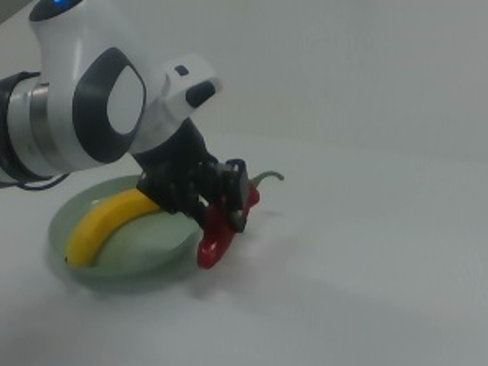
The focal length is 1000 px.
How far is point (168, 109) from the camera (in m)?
1.01
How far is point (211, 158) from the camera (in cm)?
108.0
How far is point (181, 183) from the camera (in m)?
1.10
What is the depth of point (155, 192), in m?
1.14
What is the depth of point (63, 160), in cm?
90.9
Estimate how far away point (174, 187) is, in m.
1.10
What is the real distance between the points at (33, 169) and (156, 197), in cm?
23.5
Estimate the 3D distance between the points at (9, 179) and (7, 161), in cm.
3.2
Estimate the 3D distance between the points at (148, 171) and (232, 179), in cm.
9.0
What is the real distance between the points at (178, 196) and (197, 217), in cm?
4.9
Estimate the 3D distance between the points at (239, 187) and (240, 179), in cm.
0.9
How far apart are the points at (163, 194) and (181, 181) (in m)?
0.05
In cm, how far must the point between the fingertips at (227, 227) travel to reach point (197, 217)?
3.9
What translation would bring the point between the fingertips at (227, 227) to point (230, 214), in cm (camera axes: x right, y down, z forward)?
0.3, -1.7, -4.1
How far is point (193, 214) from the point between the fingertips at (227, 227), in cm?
4.5
